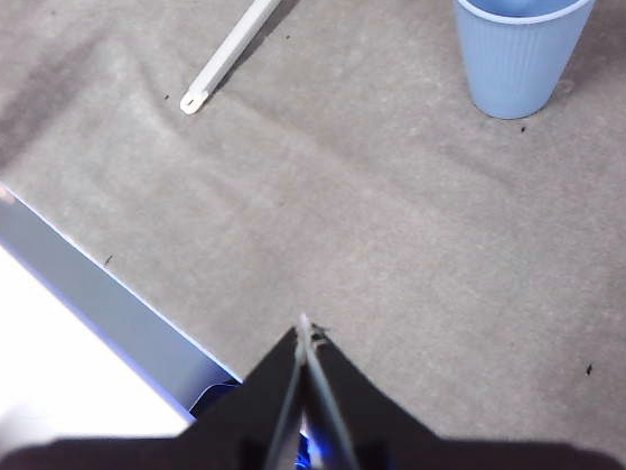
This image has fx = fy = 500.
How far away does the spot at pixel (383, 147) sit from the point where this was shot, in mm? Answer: Roughly 382 millimeters.
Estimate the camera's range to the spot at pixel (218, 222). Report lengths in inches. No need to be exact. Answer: It's 15 inches away.
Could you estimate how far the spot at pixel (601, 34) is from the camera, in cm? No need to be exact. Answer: Depth: 37 centimeters.
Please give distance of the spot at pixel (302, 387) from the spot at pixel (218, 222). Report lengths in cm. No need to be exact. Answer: It's about 29 centimeters.
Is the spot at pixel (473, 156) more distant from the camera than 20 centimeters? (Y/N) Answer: Y.
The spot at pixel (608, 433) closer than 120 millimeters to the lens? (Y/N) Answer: N.
